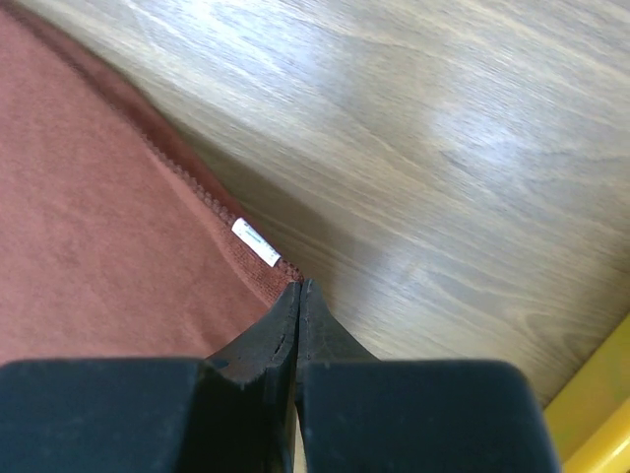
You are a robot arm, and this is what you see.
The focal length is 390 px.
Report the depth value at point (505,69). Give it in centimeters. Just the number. 17.2
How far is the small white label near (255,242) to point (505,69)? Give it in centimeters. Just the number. 14.2
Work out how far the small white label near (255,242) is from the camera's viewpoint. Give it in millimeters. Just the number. 200
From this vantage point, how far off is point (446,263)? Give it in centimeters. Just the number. 20.6
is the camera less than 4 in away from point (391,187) No
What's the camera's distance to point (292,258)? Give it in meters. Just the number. 0.224
